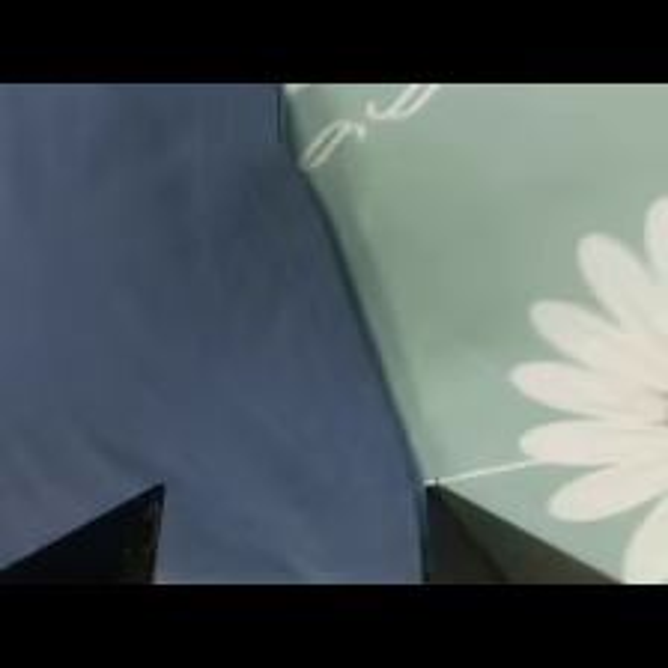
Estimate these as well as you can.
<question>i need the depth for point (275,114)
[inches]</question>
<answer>9.0</answer>
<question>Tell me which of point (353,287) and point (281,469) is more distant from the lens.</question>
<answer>point (281,469)</answer>
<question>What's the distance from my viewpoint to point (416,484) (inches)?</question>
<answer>9.4</answer>
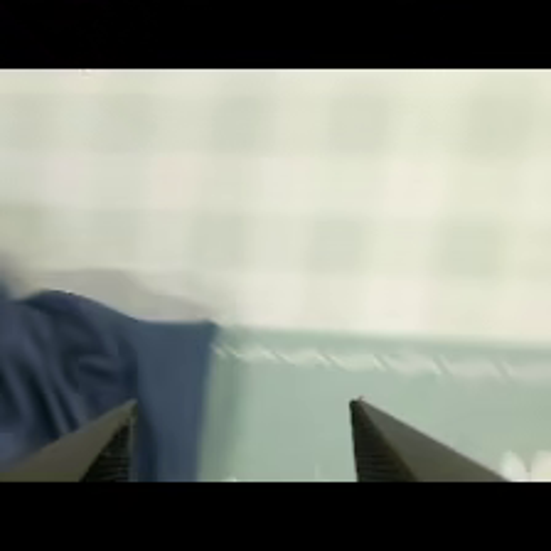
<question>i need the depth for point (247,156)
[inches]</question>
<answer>15.2</answer>
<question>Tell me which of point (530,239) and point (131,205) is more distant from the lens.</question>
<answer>point (131,205)</answer>
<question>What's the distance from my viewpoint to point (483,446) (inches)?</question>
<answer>14.2</answer>
